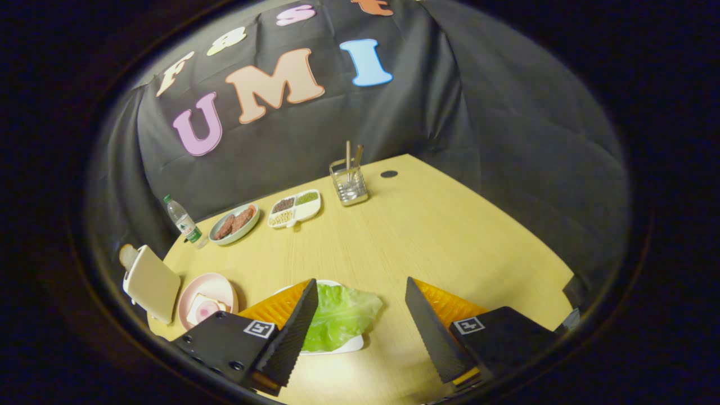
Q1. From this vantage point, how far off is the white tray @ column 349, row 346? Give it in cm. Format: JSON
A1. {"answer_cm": 16.4}

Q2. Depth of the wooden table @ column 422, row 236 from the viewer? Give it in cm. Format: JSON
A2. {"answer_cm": 31.9}

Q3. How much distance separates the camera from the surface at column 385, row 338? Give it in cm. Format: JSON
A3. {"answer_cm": 17.2}

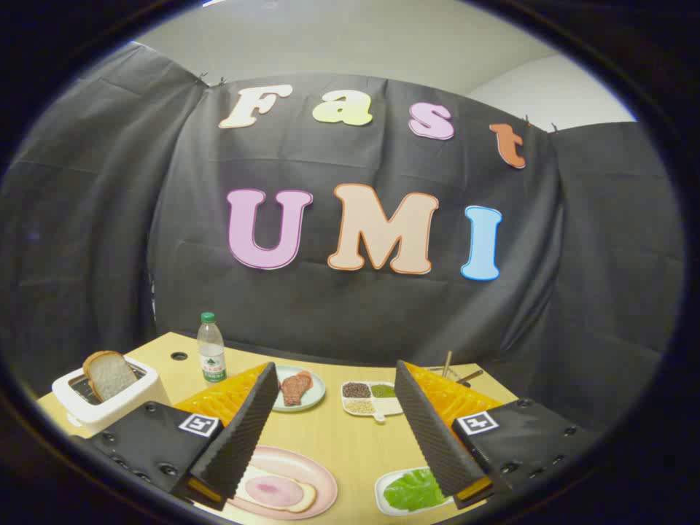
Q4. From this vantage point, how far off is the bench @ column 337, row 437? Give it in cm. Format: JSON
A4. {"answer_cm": 36.3}

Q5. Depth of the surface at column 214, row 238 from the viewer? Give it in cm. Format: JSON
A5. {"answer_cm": 77.9}

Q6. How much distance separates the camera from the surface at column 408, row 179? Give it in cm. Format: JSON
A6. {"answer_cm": 79.9}

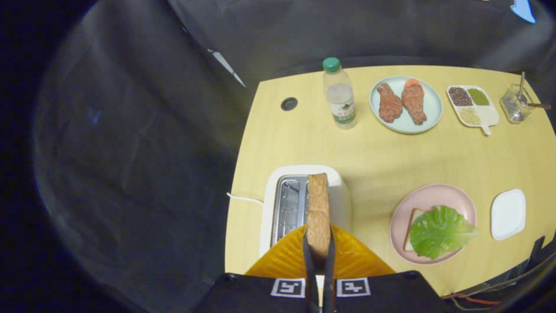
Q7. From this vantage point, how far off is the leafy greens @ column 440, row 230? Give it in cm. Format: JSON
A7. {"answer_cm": 26.7}

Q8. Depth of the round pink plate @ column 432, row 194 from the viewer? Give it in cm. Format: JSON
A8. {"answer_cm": 31.7}

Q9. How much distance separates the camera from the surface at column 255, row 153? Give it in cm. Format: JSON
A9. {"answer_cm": 59.0}

